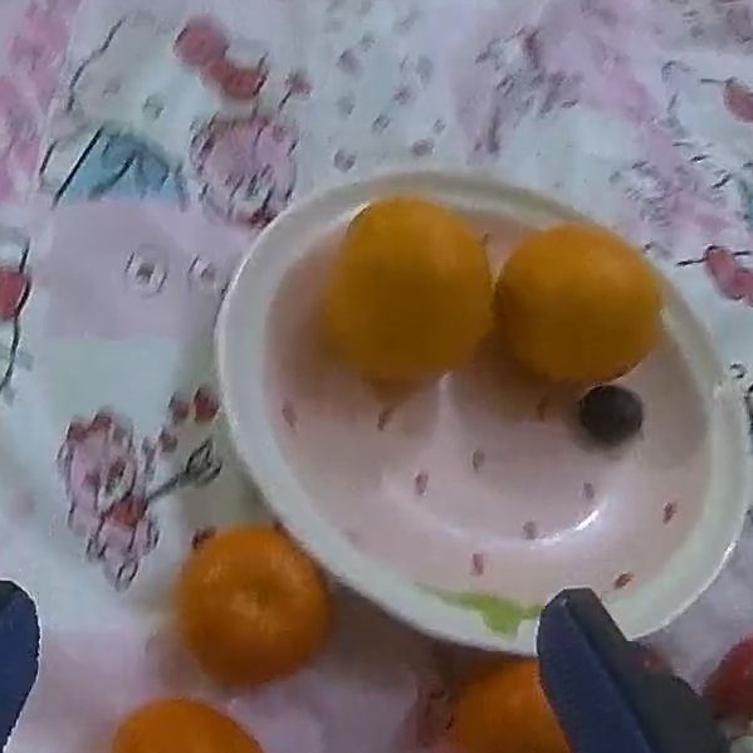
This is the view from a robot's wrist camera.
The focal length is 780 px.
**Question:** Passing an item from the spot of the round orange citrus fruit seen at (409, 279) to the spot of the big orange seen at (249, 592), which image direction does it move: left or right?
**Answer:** Left.

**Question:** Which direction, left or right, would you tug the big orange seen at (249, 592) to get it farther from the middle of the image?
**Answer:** Left.

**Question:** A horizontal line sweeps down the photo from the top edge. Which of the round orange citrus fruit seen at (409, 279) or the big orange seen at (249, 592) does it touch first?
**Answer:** The round orange citrus fruit.

